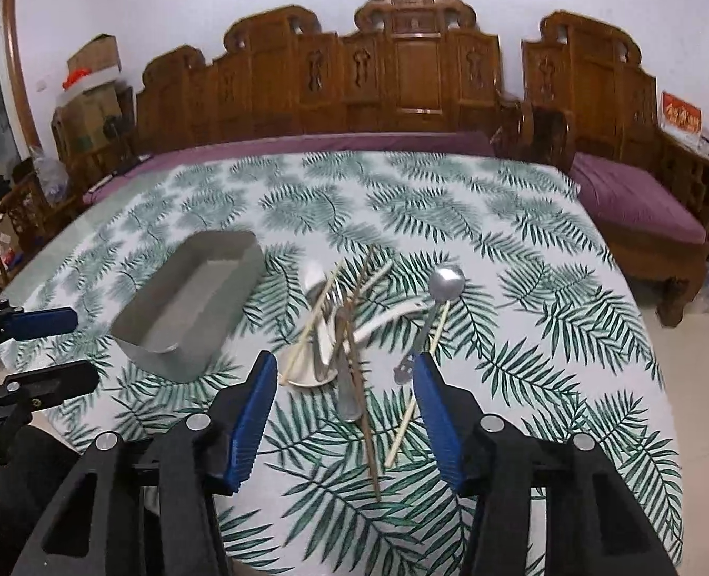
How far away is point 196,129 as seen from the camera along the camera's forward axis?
4.995ft

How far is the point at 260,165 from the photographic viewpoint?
77.1cm

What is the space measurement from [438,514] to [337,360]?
0.166 meters

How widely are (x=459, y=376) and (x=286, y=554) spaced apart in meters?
0.215

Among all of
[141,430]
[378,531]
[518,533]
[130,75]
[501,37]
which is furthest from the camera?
[130,75]

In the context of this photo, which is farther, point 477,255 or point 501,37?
point 501,37

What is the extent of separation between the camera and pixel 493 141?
105.0 centimetres

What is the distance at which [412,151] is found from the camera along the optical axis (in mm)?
1065

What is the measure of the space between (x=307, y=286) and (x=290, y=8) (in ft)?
4.908

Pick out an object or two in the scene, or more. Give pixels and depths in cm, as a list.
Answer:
- table [583, 346]: 28.4 cm
- metal spoon [445, 286]: 35.4 cm

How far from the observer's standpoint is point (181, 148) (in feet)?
5.259

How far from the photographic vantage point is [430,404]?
97 mm

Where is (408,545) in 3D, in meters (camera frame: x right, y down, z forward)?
(0.040, 0.185, 0.177)

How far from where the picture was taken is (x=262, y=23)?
114.3cm

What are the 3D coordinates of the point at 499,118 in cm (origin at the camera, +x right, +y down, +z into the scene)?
(60.6, -69.7, 111.5)

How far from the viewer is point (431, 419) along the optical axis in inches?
3.69

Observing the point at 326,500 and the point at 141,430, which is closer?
the point at 326,500

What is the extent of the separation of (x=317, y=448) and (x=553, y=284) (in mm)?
336
